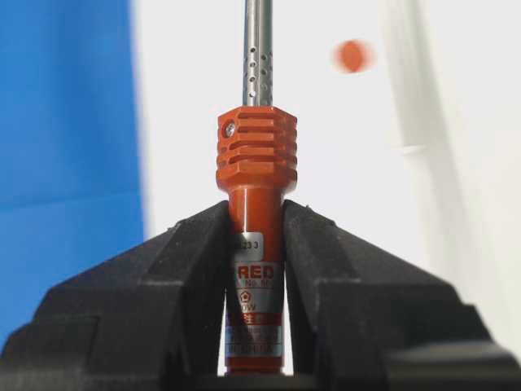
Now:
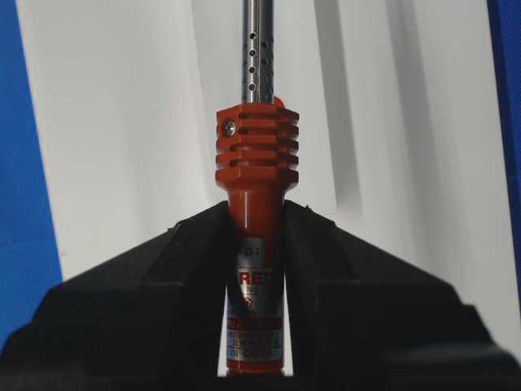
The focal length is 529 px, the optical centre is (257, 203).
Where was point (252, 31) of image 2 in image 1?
moved
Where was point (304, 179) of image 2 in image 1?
[391, 112]
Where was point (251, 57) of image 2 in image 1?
moved
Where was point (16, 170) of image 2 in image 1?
[120, 123]
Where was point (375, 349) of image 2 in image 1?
on the gripper
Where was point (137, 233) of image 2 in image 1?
hidden
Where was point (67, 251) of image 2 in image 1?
[164, 191]
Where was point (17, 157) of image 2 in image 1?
[122, 112]
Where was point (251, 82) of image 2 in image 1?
moved
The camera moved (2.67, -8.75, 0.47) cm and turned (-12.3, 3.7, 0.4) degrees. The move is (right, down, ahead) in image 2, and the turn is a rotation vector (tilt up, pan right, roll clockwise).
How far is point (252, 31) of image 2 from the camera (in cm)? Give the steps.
Same point in image 1: it moved, so can't triangulate
Estimated depth: about 15.2 cm
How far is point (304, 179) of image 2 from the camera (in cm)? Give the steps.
Same point in image 1: (391, 112)
Lens distortion: small
Corrected for the turn = (391, 112) rotated by (12.3, -3.7, -0.4) degrees = (361, -10)
Parallax in y = -10 - 179 = -189 px
Pixels from centre = -10 - 203 = -213 px
Depth = (focal length * move down - pixels from centre * move ahead) / parallax = (529 * (-8.75) - (-213) * 0.47) / (-189) = (-4628.75 - (-100.11)) / (-189) = -4528.64 / (-189) = 24.0 cm
